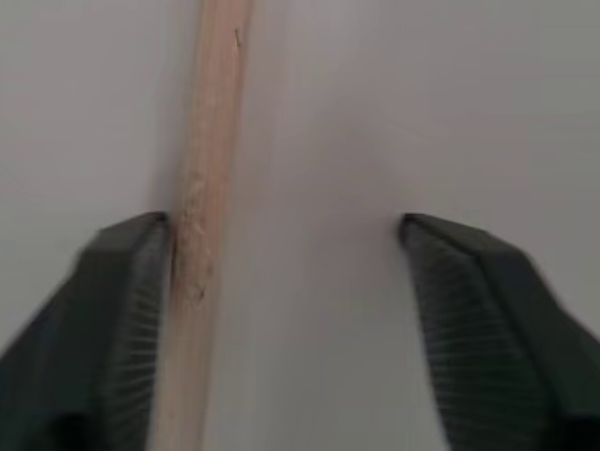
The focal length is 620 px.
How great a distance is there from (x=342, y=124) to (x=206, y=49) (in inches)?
1.02

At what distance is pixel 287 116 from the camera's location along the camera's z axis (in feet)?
0.339

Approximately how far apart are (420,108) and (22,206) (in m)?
0.070

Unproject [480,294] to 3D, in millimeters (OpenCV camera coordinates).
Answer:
(21, 8, 77)

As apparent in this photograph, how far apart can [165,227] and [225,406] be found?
0.034 meters

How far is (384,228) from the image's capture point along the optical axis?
0.108 metres

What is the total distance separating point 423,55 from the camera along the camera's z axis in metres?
0.104

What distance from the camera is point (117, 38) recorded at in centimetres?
9.8

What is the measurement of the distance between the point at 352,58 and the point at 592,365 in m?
0.059

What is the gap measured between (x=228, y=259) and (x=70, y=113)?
0.037m

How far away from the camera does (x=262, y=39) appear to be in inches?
3.96

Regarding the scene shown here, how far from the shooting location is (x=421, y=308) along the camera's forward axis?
0.344 feet

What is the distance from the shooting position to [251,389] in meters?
0.110

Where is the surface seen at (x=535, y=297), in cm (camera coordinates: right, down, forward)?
(2.7, 0.8, 7.4)

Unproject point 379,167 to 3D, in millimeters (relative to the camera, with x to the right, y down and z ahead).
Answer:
(13, -10, 106)

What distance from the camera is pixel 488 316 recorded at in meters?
0.075

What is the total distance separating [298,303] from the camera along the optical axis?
10.8 cm

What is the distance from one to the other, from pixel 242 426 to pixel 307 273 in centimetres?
3.0
